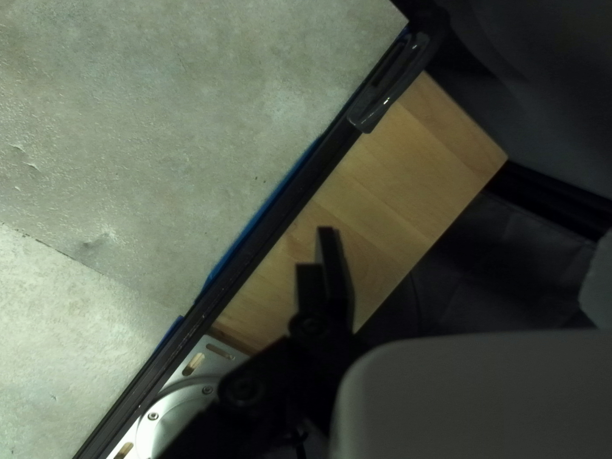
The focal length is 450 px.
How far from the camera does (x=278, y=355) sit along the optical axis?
105mm

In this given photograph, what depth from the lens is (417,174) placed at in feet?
1.330

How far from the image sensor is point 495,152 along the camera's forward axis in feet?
1.368

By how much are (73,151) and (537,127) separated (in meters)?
0.349

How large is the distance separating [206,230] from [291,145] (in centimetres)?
9.9

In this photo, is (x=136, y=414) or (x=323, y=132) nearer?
(x=323, y=132)

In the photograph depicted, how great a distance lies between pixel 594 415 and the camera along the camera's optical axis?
0.069 meters

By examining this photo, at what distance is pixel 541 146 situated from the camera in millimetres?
376

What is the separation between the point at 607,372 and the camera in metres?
0.077

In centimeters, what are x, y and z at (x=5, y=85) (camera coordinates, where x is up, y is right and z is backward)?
(9.8, -20.4, -29.6)

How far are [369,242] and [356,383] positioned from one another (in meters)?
0.345

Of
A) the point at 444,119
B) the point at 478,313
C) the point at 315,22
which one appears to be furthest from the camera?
the point at 478,313

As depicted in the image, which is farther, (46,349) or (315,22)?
(46,349)

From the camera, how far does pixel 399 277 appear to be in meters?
0.440

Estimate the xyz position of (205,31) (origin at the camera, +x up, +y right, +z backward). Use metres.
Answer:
(0.140, -0.071, -0.317)

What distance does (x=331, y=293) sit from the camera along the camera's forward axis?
0.113m

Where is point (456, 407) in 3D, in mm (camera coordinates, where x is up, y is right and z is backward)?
(-27, 23, -70)

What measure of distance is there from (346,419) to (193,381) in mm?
388

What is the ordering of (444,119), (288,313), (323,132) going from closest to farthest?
(323,132) < (444,119) < (288,313)

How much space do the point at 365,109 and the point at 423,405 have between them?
0.967 feet

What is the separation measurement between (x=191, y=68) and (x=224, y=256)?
0.500ft

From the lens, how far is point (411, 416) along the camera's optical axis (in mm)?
70

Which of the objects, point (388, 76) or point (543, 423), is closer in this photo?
point (543, 423)
